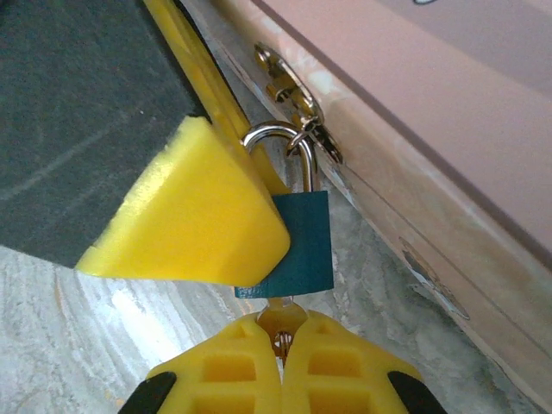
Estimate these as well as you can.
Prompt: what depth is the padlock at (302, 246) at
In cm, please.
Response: 8.1 centimetres.

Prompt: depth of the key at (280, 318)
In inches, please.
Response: 3.4 inches.

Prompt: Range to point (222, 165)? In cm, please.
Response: 5.6 centimetres.

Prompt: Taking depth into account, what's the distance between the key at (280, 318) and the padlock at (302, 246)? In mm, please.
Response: 21 millimetres.

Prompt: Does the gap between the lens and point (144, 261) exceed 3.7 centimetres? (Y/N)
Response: Y.

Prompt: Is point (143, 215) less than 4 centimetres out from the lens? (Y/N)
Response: N.

